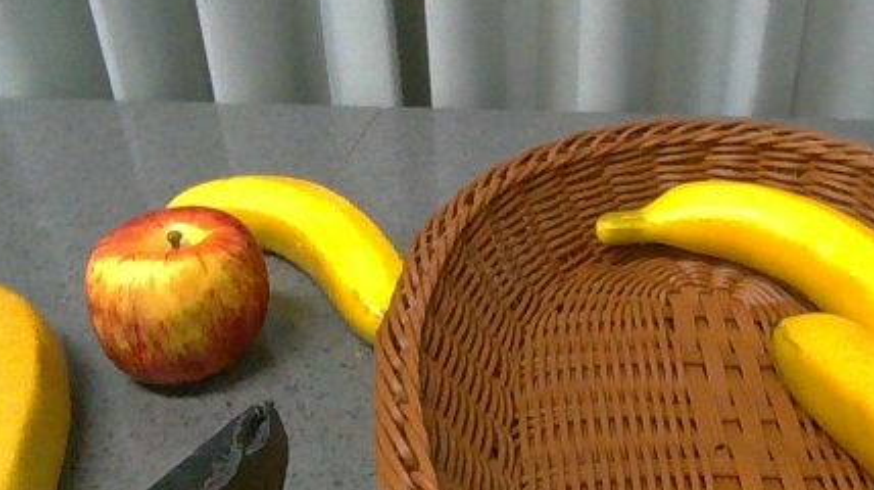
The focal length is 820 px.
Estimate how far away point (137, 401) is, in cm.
33.9
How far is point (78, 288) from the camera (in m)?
0.413
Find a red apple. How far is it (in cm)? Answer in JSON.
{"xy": [176, 280], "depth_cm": 32.3}
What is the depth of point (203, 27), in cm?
62.4
